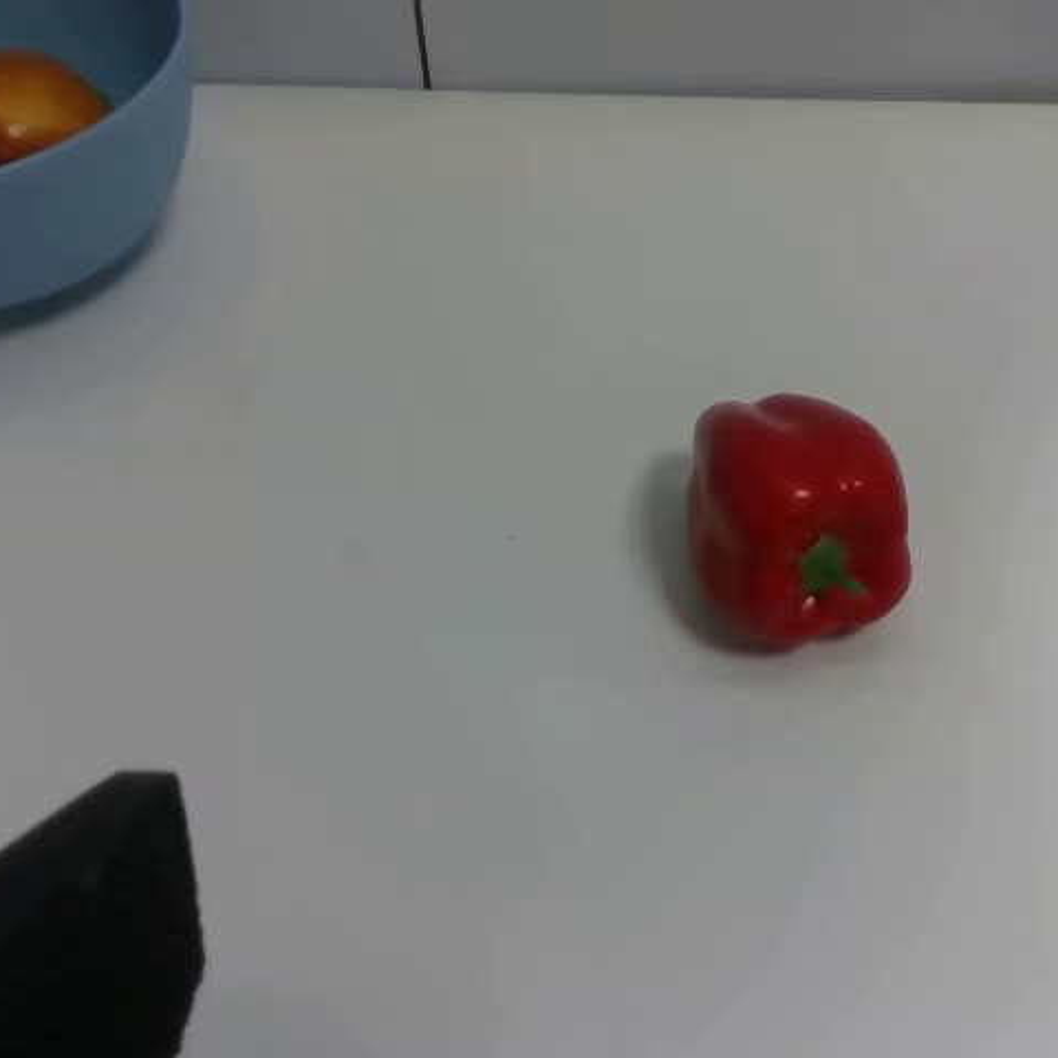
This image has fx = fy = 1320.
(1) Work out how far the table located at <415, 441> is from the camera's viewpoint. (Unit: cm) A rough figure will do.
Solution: 51 cm
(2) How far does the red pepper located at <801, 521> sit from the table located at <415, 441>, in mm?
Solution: 169 mm
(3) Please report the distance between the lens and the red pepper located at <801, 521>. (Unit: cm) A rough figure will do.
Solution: 42 cm
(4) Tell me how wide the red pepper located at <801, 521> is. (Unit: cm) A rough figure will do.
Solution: 7 cm
